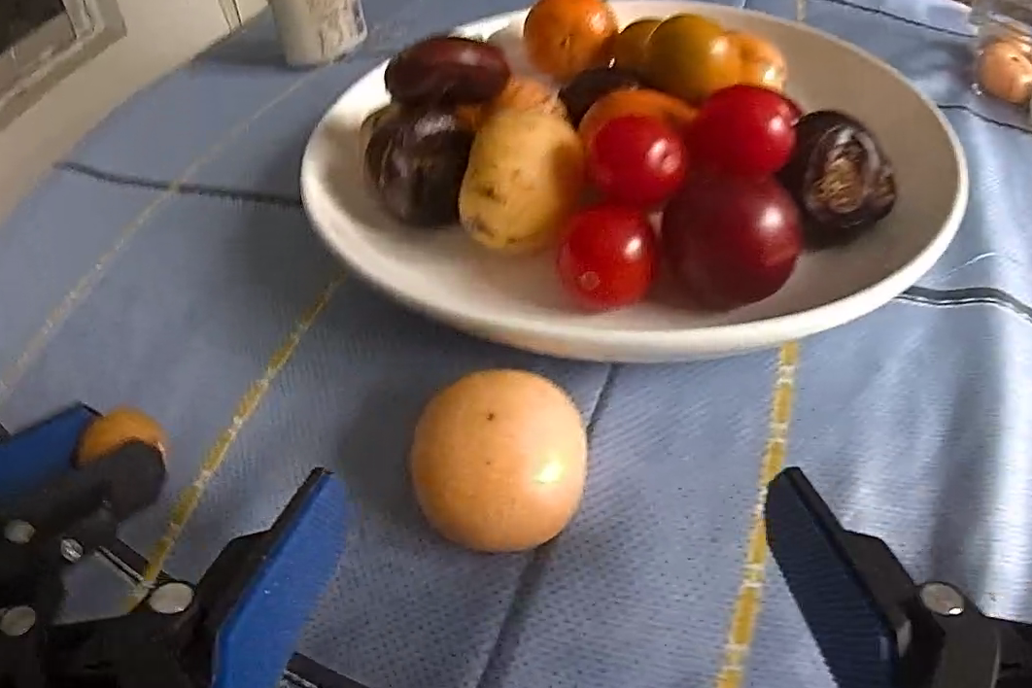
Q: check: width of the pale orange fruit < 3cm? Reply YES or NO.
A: NO.
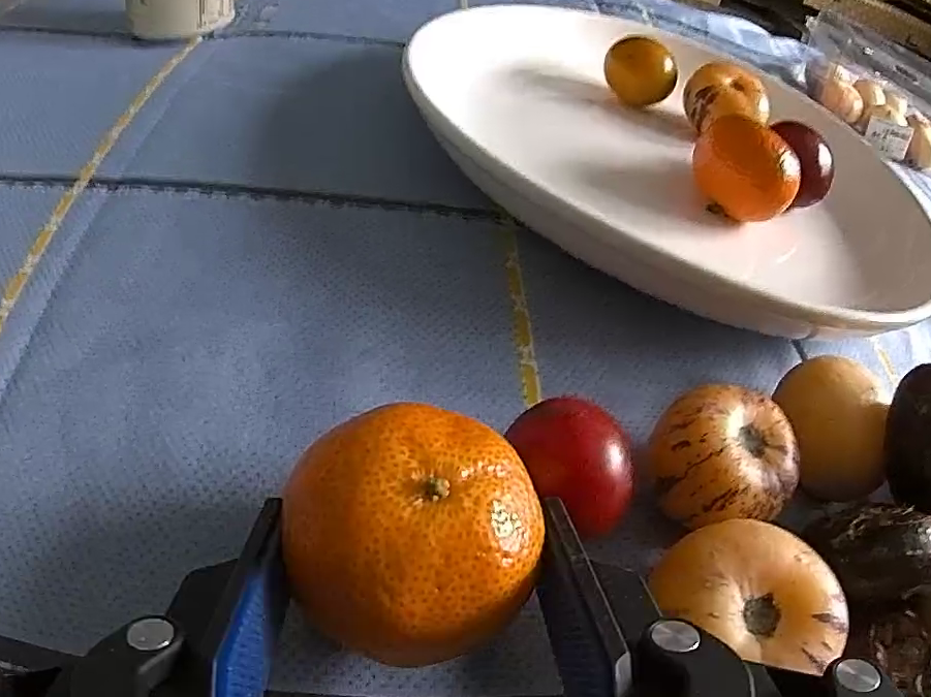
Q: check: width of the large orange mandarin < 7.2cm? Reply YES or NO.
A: YES.
